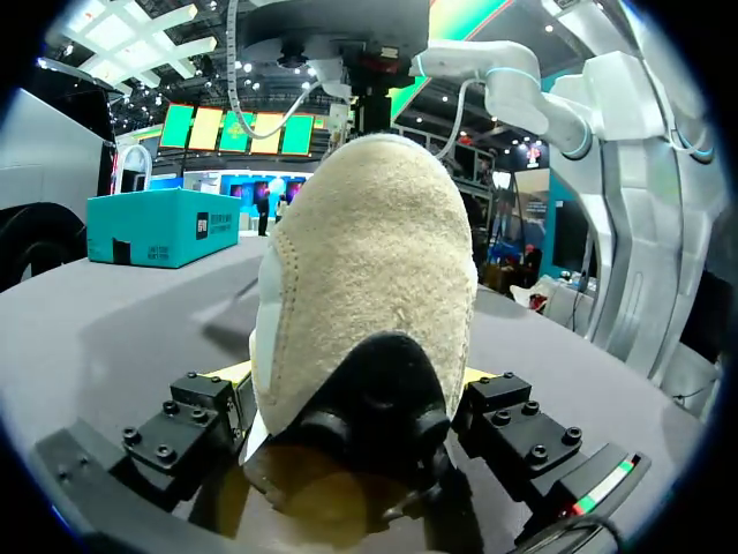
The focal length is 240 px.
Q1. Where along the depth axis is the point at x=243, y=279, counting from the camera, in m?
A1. 0.34 meters

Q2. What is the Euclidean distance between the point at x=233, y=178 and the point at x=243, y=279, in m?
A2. 5.22 meters

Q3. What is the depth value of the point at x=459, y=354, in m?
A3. 0.07 meters

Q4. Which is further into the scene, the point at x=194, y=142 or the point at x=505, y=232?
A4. The point at x=194, y=142

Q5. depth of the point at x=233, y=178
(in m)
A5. 4.38 meters

